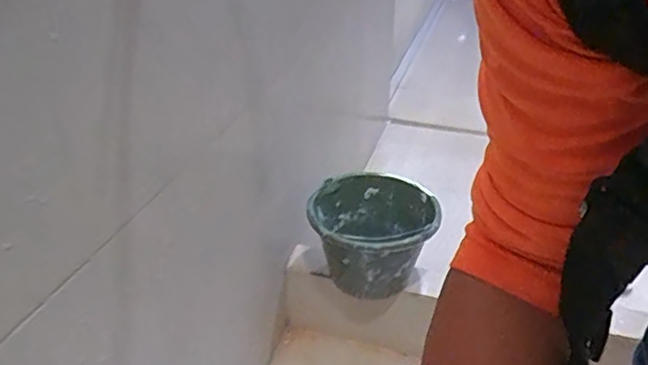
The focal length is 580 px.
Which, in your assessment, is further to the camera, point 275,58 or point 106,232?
point 275,58

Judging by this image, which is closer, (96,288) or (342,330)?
(96,288)

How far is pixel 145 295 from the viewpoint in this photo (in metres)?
0.671

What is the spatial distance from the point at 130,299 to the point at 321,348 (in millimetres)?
608

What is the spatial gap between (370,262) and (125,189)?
53.0 centimetres

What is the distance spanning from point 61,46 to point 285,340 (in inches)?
32.52

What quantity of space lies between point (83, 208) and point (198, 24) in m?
0.280

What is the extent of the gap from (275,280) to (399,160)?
0.826m

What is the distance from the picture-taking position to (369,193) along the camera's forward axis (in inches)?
45.67

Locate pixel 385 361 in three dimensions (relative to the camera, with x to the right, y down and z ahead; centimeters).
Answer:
(12.2, 35.5, 114.4)

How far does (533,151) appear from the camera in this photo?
0.322 m

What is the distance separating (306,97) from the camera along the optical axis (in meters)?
1.187

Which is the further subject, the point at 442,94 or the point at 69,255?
the point at 442,94

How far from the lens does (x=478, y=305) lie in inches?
15.40

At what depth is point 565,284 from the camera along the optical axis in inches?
12.94

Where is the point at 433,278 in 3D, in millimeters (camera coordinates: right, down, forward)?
(218, 191, 1150)

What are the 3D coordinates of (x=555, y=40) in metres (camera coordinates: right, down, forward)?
(0.109, -0.067, 0.272)

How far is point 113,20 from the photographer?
21.43 inches

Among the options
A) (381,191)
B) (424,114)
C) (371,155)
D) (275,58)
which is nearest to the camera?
(275,58)

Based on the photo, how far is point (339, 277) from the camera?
42.31 inches

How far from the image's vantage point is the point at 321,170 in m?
1.367

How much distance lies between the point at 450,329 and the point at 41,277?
346mm

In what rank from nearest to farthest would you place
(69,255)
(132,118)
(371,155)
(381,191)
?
(69,255) < (132,118) < (381,191) < (371,155)
